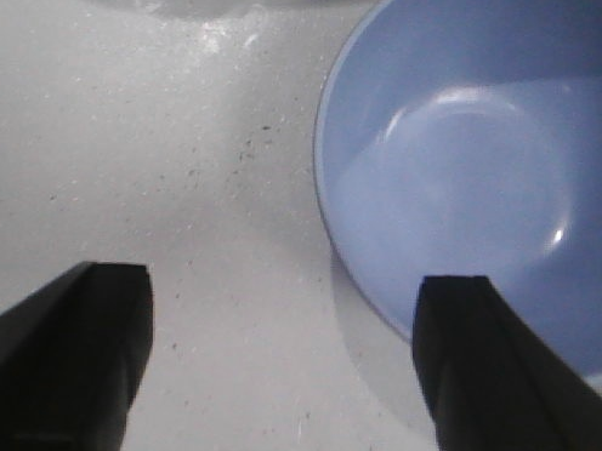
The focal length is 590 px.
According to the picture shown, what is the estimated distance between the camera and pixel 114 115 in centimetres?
23.9

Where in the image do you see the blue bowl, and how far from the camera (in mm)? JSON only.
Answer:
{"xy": [509, 152], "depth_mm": 246}

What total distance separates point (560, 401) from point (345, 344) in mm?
158

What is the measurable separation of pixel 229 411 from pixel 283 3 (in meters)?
0.17

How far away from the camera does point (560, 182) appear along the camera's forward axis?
245mm

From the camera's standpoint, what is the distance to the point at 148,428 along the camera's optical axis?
228 millimetres

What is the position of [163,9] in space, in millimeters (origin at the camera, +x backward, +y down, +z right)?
(-245, -91, -58)

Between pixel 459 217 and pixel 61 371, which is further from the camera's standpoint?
pixel 459 217

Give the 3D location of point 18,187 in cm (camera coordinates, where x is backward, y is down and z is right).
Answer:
(-23.4, -1.5, -11.1)

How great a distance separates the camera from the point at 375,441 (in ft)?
0.76

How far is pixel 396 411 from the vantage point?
0.770 ft

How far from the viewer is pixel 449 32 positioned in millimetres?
218

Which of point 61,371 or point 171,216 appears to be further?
point 171,216

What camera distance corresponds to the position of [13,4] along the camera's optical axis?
0.24 metres

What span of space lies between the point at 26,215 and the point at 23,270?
0.071ft

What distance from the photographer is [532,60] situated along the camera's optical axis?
230mm

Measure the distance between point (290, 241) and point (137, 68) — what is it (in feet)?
0.31
